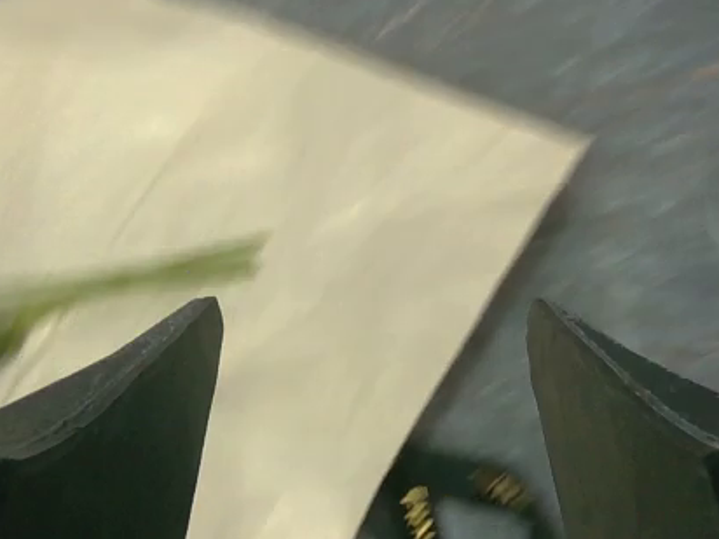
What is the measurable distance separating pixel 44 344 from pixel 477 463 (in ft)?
1.032

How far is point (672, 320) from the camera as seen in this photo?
1.241 ft

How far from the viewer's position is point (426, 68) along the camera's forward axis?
1.558 ft

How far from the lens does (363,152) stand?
1.529 ft

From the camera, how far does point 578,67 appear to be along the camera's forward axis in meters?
0.441

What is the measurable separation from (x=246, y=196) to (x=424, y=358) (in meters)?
0.182

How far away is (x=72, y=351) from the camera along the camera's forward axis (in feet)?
1.596

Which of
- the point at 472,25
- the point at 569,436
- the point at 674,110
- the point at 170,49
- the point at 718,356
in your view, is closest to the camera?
the point at 569,436

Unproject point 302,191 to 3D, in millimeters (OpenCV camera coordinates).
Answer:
(-39, -55, 472)

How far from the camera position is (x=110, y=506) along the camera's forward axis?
0.092 metres

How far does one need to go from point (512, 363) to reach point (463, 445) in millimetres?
54

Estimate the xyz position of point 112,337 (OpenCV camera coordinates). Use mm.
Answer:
(-170, 46, 481)

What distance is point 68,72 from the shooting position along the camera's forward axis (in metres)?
0.561

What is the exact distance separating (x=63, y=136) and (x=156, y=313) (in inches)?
7.22

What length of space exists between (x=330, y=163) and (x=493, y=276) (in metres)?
0.153

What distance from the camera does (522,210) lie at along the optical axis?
0.384 metres

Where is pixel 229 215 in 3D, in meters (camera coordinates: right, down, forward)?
(-0.091, -0.039, 0.485)

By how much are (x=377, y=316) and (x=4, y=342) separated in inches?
10.81

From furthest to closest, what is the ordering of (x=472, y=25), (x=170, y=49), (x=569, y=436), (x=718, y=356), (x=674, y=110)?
(x=170, y=49) → (x=472, y=25) → (x=674, y=110) → (x=718, y=356) → (x=569, y=436)

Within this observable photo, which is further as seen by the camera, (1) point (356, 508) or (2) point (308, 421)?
(2) point (308, 421)

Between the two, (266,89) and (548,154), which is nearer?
(548,154)

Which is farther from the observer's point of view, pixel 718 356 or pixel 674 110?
pixel 674 110

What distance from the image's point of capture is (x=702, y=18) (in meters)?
0.426
